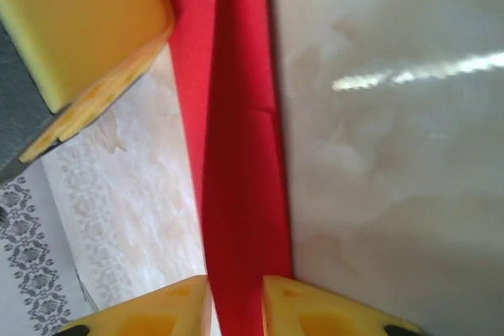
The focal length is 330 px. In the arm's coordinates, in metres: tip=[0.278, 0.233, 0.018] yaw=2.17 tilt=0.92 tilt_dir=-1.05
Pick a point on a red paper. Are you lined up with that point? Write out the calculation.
Red paper: pixel (220, 43)
Going straight down, the gripper lands at: (240, 289)
Offset right in the picture ≈ -0.010 m
Offset up in the picture ≈ 0.066 m
Picture right, in the arm's axes = (cos(yaw), sin(yaw)) = (cos(2.17), sin(2.17)) = (-0.564, 0.826)
Picture up, in the arm's axes = (-sin(yaw), cos(yaw)) = (-0.826, -0.564)
Move = offset right * picture right + offset up * picture up = -0.010 * (-0.564, 0.826) + 0.066 * (-0.826, -0.564) = (-0.049, -0.045) m
Goal = tip + move = (0.278, 0.233) + (-0.049, -0.045) = (0.229, 0.188) m
Distance to move = sqrt((-0.049)^2 + (-0.045)^2) = 0.067 m
Lined up (within 0.02 m)? 0.067 >= 0.02, so no
